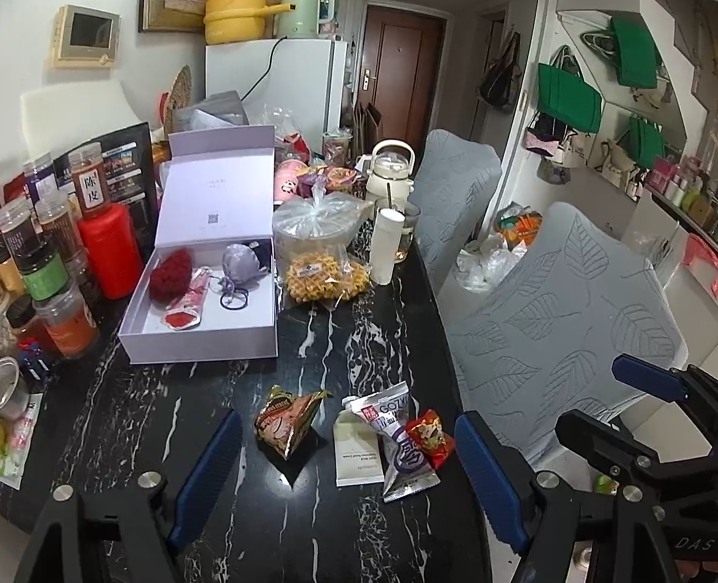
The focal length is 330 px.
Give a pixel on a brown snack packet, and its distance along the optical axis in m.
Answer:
[288, 424], 0.298 m

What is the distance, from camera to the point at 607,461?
0.092m

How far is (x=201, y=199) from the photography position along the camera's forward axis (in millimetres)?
551

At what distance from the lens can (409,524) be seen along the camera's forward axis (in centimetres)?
27.6

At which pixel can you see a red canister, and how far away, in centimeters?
(109, 250), 41.8 centimeters

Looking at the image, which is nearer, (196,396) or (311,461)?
(311,461)

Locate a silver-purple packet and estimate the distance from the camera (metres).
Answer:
(400, 443), 0.300 metres

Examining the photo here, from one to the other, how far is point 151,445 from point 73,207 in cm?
44.2

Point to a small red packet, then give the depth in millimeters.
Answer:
[429,437], 330 millimeters

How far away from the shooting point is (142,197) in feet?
1.659

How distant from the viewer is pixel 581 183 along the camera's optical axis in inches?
71.20

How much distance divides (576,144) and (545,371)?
1856 millimetres

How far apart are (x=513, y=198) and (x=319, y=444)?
6.922ft

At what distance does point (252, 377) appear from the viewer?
39.9 centimetres

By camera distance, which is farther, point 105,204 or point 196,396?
point 105,204

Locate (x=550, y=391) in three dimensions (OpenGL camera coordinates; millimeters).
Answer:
(333, -164, -480)

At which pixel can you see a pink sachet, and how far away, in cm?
(188, 307), 46.2 cm

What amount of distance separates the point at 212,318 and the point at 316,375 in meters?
0.186

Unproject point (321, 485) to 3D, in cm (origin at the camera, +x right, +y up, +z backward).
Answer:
(-3.8, -20.3, -30.2)

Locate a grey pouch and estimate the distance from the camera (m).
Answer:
(239, 266), 0.498 m

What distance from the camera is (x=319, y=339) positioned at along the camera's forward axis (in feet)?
1.530

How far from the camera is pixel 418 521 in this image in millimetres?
279

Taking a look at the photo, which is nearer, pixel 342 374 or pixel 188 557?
pixel 188 557
